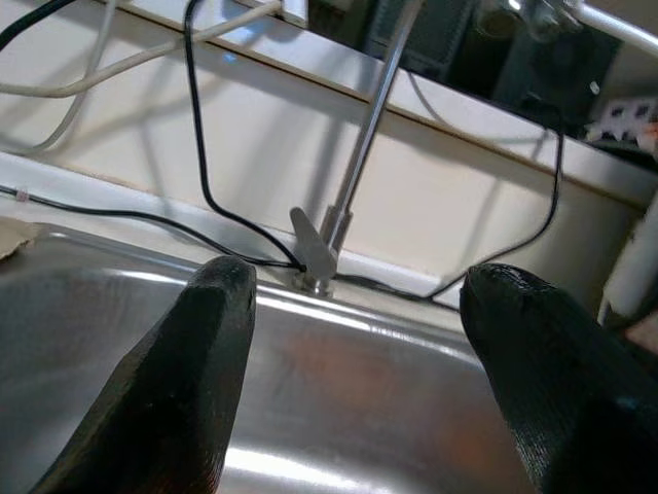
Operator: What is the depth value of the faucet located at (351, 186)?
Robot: Roughly 0.408 m
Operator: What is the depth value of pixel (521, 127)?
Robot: Roughly 0.454 m
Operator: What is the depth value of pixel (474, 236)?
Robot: Roughly 0.514 m
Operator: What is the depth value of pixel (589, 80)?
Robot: Roughly 0.504 m
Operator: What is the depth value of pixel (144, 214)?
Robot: Roughly 0.434 m
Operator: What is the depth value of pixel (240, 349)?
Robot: Roughly 0.088 m
